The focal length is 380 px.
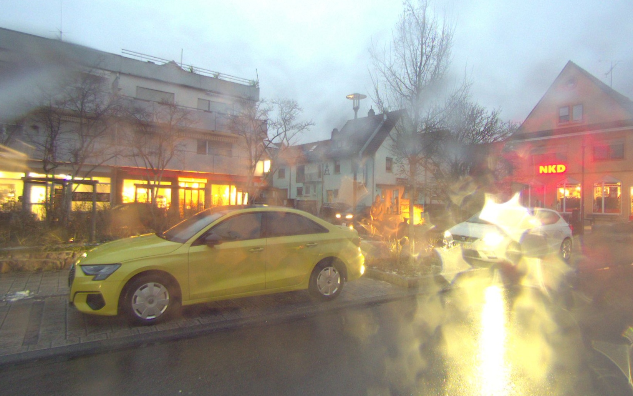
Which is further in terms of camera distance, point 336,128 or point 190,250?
point 336,128

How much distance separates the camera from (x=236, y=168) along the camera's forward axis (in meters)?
26.7

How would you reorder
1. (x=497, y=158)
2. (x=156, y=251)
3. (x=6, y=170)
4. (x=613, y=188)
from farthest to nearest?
(x=613, y=188) > (x=6, y=170) > (x=497, y=158) > (x=156, y=251)

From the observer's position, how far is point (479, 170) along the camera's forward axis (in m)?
19.8

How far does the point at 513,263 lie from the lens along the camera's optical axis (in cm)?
948

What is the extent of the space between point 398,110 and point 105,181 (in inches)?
820

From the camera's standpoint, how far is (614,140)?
99.5 feet

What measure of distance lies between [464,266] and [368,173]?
29.1 meters

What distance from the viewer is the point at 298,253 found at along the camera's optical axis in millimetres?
5642

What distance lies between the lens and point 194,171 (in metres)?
25.0

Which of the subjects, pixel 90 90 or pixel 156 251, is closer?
pixel 156 251

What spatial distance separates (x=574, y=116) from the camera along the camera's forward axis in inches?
1277

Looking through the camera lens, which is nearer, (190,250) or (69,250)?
(190,250)

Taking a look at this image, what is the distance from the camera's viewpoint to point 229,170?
2642 cm

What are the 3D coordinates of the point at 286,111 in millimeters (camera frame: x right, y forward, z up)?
(-854, 10500, 2322)

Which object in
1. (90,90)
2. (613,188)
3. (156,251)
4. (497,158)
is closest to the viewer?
(156,251)

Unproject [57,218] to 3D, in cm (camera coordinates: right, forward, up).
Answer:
(-599, 846, -46)

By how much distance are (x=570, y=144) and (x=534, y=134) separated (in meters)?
2.81

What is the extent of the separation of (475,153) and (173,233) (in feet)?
53.2

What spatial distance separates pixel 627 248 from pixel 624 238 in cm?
360

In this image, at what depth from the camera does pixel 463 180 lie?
1898 centimetres

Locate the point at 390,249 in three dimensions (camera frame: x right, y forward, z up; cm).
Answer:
(167, 864, -111)

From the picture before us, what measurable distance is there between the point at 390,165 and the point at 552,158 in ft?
45.4
